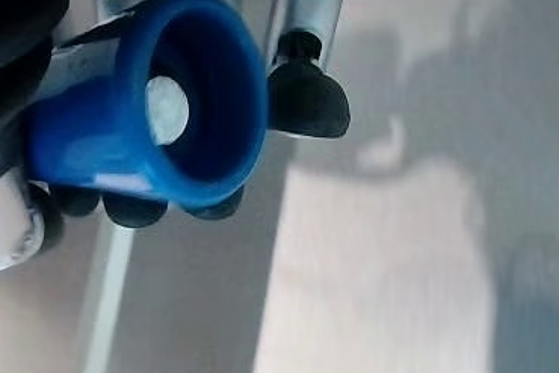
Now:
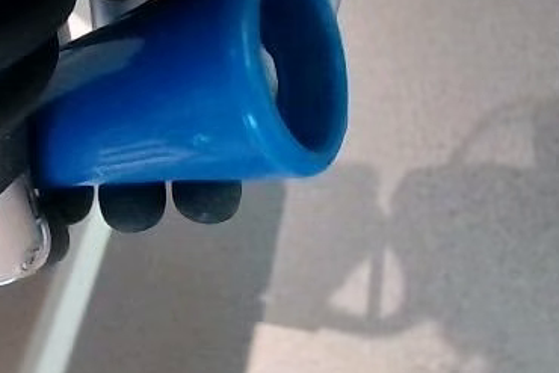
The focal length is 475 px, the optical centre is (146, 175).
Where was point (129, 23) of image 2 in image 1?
on the gripper
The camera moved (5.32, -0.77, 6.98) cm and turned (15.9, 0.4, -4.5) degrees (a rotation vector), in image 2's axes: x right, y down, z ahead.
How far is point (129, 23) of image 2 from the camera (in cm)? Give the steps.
Match in image 1: it moves with the camera, so can't triangulate
Estimated depth ≈ 9.0 cm
